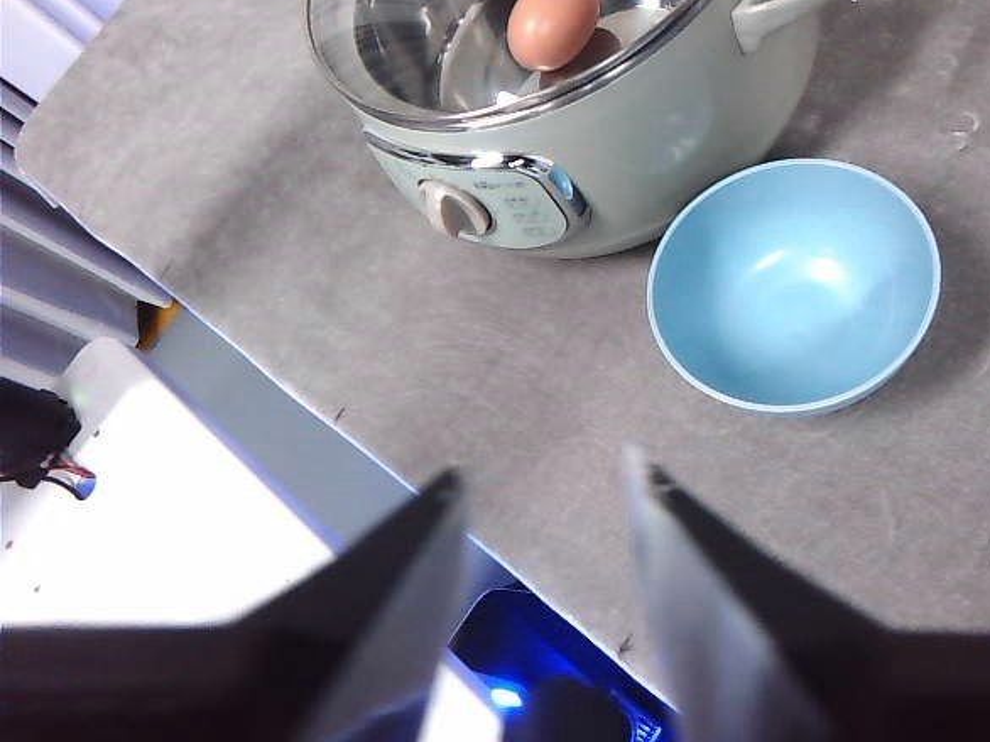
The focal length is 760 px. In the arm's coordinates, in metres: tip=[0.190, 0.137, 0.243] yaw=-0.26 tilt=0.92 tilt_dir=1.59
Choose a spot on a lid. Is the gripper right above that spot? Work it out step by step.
Lid: at (407, 5)
Going straight down, the gripper lands at: (736, 643)
Error right in the image ≈ -0.136 m
Error up in the image ≈ 0.333 m
Image right, in the arm's axes = (cos(yaw), sin(yaw)) = (cos(-0.26), sin(-0.26)) = (0.966, -0.257)
Image up, in the arm's axes = (-sin(yaw), cos(yaw)) = (0.257, 0.966)
Move = error right · image right + error up · image up = -0.136 · (0.966, -0.257) + 0.333 · (0.257, 0.966) = (-0.046, 0.357) m
New position = tip + move = (0.190, 0.137) + (-0.046, 0.357) = (0.144, 0.494) m
Length of the move = √((-0.046)² + 0.357²) = 0.360 m
Lined up (within 0.02 m)? 0.360 ≥ 0.02, so no
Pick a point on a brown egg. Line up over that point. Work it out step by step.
Brown egg: at (558, 10)
Going straight down, the gripper lands at: (736, 643)
Error right in the image ≈ -0.048 m
Error up in the image ≈ 0.306 m
Image right, in the arm's axes = (cos(yaw), sin(yaw)) = (cos(-0.26), sin(-0.26)) = (0.966, -0.257)
Image up, in the arm's axes = (-sin(yaw), cos(yaw)) = (0.257, 0.966)
Move = error right · image right + error up · image up = -0.048 · (0.966, -0.257) + 0.306 · (0.257, 0.966) = (0.032, 0.308) m
New position = tip + move = (0.190, 0.137) + (0.032, 0.308) = (0.222, 0.445) m
Length of the move = √(0.032² + 0.308²) = 0.310 m
Lined up before moving (within 0.02 m)? 0.310 ≥ 0.02, so no
